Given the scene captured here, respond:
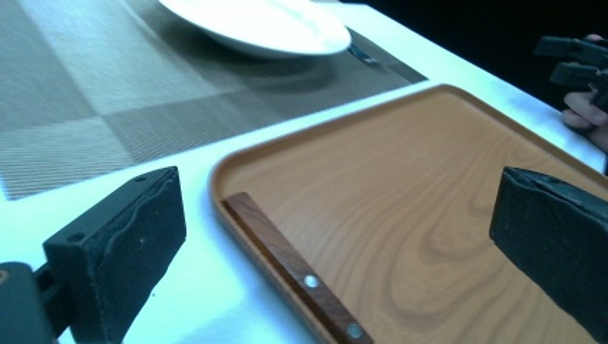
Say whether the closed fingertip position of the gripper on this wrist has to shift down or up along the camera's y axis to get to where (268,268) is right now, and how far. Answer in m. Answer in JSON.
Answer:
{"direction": "down", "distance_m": 0.042}

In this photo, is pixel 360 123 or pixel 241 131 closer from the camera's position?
pixel 241 131

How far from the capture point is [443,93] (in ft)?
1.31

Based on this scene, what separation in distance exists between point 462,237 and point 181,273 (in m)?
0.18

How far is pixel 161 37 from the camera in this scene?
0.975 ft

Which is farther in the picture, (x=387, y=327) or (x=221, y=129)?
(x=221, y=129)

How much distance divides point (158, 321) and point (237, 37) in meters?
0.22

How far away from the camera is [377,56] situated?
1.466ft

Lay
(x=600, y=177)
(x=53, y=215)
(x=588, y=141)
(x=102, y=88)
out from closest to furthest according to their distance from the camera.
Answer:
(x=53, y=215)
(x=102, y=88)
(x=600, y=177)
(x=588, y=141)

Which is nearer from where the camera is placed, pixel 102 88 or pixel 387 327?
pixel 387 327

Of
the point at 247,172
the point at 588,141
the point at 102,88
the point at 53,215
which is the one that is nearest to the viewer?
the point at 53,215

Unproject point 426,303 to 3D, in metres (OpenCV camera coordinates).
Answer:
(0.067, 0.071, 0.168)

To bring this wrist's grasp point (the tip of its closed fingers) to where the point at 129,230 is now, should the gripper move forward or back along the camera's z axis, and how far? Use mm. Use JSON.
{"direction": "back", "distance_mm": 45}

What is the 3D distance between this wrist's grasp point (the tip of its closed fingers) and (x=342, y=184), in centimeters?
10.8

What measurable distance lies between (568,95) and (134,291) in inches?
23.94

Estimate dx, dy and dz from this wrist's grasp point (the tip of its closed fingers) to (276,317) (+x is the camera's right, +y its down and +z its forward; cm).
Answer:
(-2.3, 6.4, 3.0)

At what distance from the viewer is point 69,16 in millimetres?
277

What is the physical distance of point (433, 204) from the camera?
0.23 metres

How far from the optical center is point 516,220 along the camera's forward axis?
8.1 centimetres

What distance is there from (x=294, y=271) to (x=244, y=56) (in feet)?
0.82

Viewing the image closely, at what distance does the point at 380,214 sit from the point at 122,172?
6.26 inches

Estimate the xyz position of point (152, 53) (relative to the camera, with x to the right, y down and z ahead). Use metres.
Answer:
(-0.133, -0.105, 0.273)

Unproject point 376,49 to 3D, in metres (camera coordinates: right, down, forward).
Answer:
(0.109, -0.185, 0.466)

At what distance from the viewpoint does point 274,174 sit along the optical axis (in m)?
0.20

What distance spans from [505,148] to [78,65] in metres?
0.41

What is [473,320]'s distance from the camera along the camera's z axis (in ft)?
0.55

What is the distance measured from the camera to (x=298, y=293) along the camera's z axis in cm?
14.1
